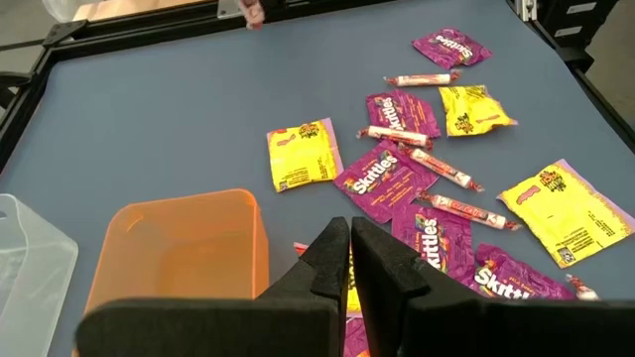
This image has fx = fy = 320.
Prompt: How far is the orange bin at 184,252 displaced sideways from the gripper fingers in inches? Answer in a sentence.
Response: The left/right gap between the gripper fingers and the orange bin at 184,252 measures 5.7 inches to the left.

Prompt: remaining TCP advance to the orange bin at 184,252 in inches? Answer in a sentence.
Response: Looking down the gripper's axis, the fingertips are behind the orange bin at 184,252 by 6.9 inches.

